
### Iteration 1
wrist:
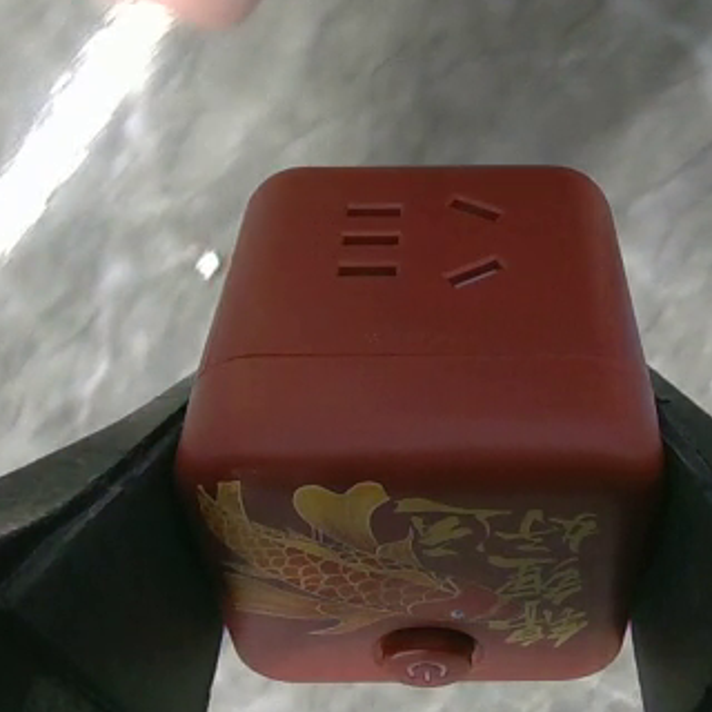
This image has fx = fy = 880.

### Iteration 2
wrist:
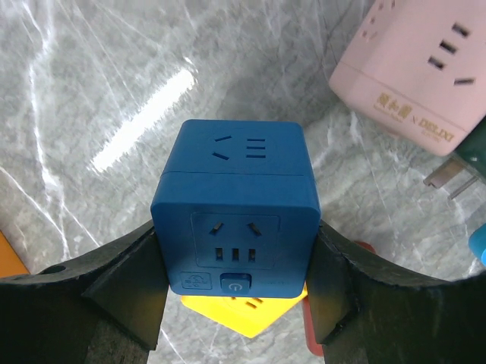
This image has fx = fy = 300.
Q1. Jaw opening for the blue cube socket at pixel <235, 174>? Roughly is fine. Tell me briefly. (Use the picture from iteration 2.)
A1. Around 58 mm across.

